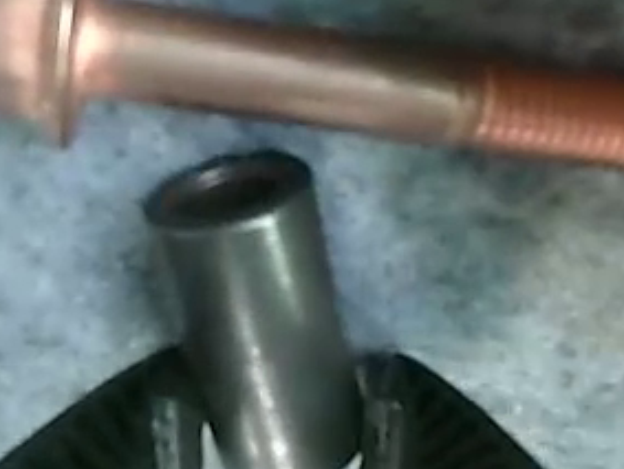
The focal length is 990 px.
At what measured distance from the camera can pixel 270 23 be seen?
3.72 inches

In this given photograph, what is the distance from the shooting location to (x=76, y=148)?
10.2 cm

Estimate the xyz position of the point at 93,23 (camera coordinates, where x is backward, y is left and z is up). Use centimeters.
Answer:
(-9.2, 2.0, 2.0)

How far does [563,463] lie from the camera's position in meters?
0.122

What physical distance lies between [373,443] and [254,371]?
0.055 feet

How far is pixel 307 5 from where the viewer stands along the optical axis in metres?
0.094

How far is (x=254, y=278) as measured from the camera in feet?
0.321

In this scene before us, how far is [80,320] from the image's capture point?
0.113 meters

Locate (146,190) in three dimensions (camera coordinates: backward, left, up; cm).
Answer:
(-10.4, 1.7, 0.5)

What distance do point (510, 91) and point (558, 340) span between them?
0.108ft

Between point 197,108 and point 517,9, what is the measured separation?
3.2 cm

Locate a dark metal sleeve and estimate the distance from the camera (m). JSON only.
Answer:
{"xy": [256, 313], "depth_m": 0.099}

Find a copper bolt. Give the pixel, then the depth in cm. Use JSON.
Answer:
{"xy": [329, 82], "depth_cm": 9.4}

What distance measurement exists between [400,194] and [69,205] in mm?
35

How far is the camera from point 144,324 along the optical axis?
0.367 ft

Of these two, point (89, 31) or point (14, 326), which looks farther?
point (14, 326)

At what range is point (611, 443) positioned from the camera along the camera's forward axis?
0.395 ft
